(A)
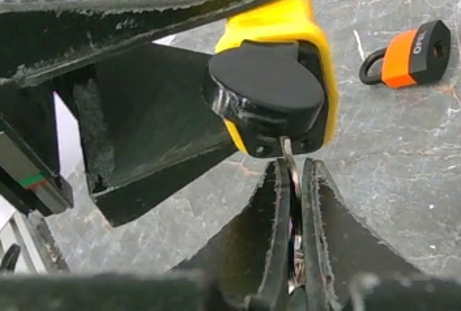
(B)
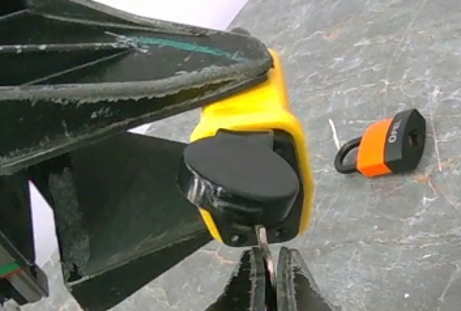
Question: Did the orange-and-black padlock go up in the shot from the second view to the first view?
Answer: yes

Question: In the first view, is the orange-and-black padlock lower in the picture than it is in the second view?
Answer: no

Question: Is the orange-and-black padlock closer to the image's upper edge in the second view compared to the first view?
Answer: no

